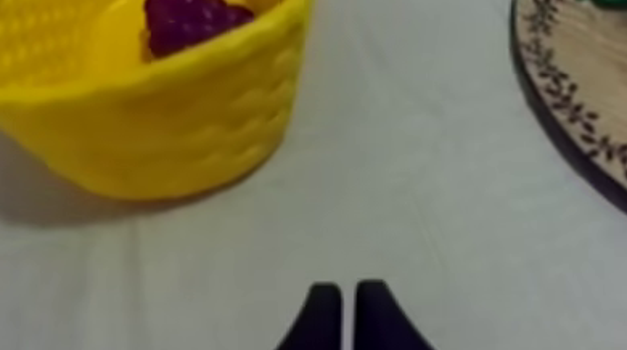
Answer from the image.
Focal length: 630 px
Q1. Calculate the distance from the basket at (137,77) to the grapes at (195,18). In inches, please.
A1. 5.1 in

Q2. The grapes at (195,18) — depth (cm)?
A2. 37.0 cm

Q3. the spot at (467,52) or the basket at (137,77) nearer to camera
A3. the basket at (137,77)

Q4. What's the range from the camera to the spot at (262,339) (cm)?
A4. 30.2 cm

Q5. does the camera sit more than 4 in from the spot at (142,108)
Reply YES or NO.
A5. YES

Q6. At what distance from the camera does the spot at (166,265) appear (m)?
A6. 0.332 m

